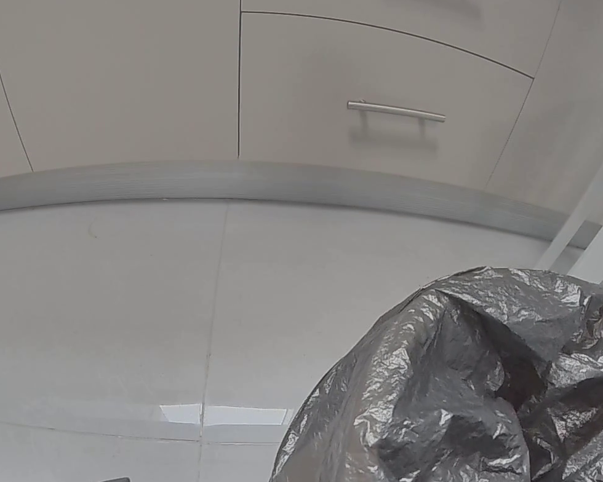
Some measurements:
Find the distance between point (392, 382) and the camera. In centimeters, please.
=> 9.4
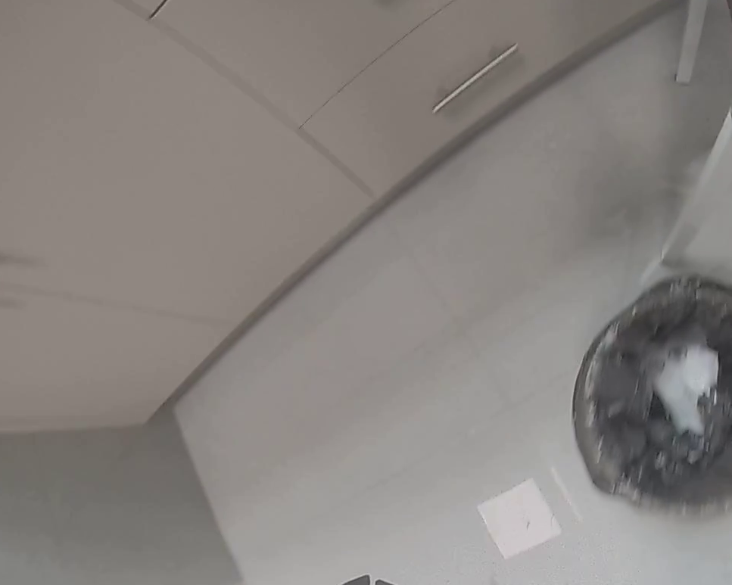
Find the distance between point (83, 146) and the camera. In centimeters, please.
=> 34.8
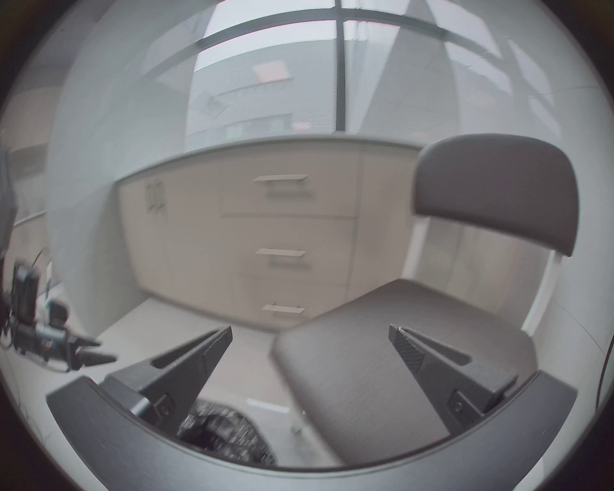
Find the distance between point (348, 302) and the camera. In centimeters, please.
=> 29.1
